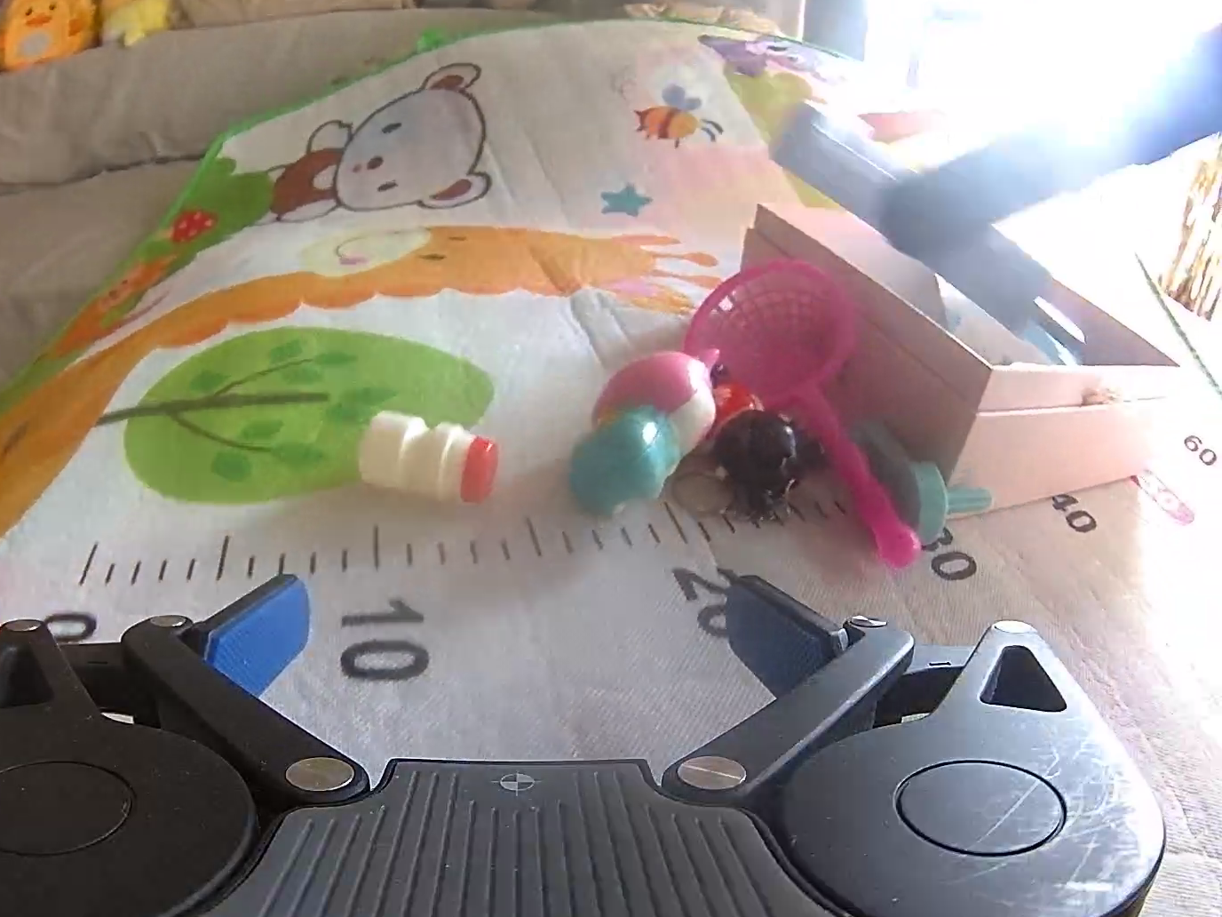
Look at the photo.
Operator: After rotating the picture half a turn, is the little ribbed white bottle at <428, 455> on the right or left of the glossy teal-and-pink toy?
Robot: Right
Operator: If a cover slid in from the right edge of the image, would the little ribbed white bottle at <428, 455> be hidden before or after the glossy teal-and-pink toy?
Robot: After
